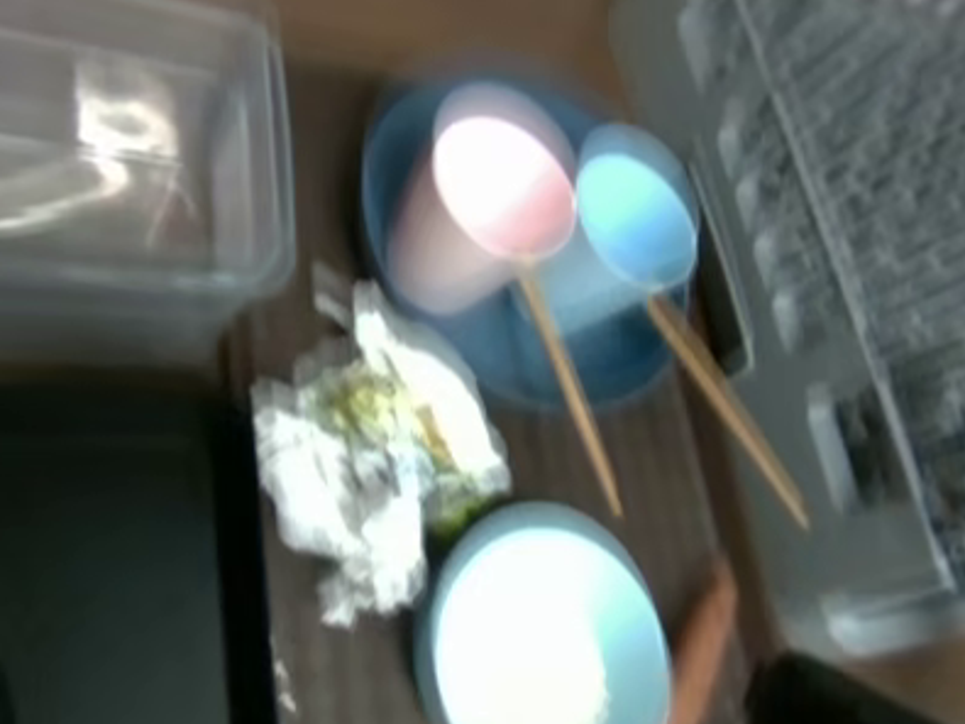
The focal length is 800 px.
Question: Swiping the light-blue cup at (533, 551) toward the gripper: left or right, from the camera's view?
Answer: left

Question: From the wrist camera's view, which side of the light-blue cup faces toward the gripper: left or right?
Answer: left

